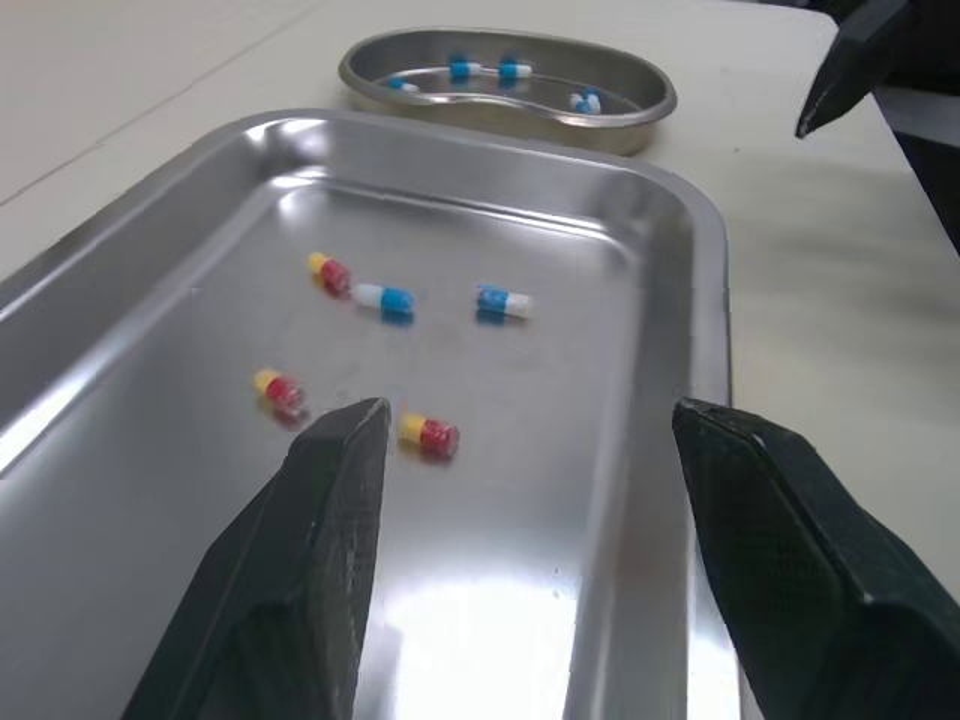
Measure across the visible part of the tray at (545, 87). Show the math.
Physical span ≈ 17.5 cm
Opposite edges: (346, 53), (673, 110)
Span in the image = √((673 − 346)² + (110 − 53)²) = 332 px
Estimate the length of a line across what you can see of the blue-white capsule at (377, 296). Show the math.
Physical span ≈ 2.4 cm
Opposite edges: (352, 292), (414, 304)
Span in the image = √((414 − 352)² + (304 − 292)²) = 63 px
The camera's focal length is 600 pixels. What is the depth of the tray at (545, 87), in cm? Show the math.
Depth = focal length × physical span / span in the image = 600 × 17.5 / 332 = 31.6 cm
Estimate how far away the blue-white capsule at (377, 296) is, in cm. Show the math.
Depth = focal length × physical span / span in the image = 600 × 2.4 / 63 = 22.9 cm
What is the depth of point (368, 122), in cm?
26.5
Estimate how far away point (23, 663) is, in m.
0.125
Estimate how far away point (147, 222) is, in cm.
20.8
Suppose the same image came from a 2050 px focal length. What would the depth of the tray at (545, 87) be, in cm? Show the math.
Depth = focal length × physical span / span in the image = 2050 × 17.5 / 332 = 108.1 cm
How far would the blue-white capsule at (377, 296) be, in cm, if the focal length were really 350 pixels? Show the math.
Depth = focal length × physical span / span in the image = 350 × 2.4 / 63 = 13.3 cm
